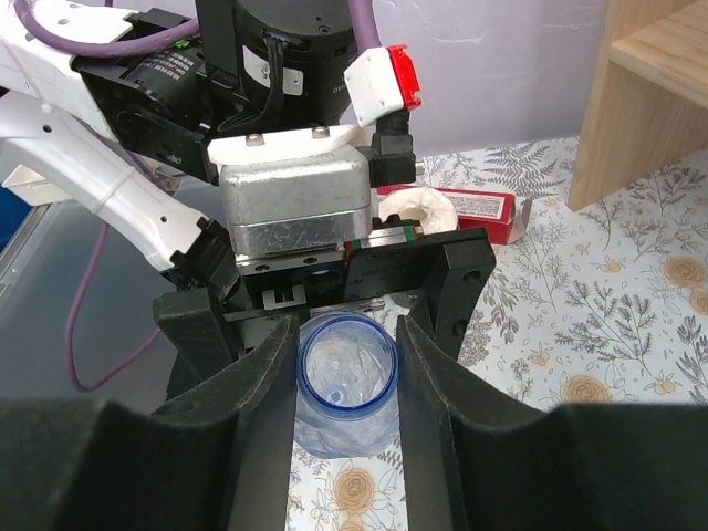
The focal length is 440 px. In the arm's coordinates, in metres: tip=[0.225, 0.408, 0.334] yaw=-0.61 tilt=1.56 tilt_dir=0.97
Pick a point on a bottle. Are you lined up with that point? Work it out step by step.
Bottle: at (347, 356)
Spot straight below the gripper: (350, 326)
Offset right in the picture ≈ -0.001 m
Offset up in the picture ≈ -0.013 m
Picture right, in the arm's axes = (cos(yaw), sin(yaw)) = (cos(-0.61), sin(-0.61)) = (0.820, -0.573)
Picture up, in the arm's axes = (-sin(yaw), cos(yaw)) = (0.573, 0.820)
Move = offset right × picture right + offset up × picture up = -0.001 × (0.820, -0.573) + (-0.013) × (0.573, 0.820) = (-0.008, -0.010) m
Goal = tip + move = (0.225, 0.408) + (-0.008, -0.010) = (0.217, 0.398) m
Distance to move = √((-0.008)² + (-0.010)²) = 0.013 m
Lined up (within 0.02 m)? 0.013 < 0.02, so yes
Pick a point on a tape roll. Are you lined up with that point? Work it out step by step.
Tape roll: at (422, 204)
Spot straight below the gripper: (350, 326)
Offset right in the picture ≈ 0.026 m
Offset up in the picture ≈ 0.266 m
Picture right, in the arm's axes = (cos(yaw), sin(yaw)) = (cos(-0.61), sin(-0.61)) = (0.820, -0.573)
Picture up, in the arm's axes = (-sin(yaw), cos(yaw)) = (0.573, 0.820)
Move = offset right × picture right + offset up × picture up = 0.026 × (0.820, -0.573) + 0.266 × (0.573, 0.820) = (0.174, 0.203) m
Goal = tip + move = (0.225, 0.408) + (0.174, 0.203) = (0.399, 0.611) m
Distance to move = √(0.174² + 0.203²) = 0.267 m
Lined up (within 0.02 m)? 0.267 ≥ 0.02, so no
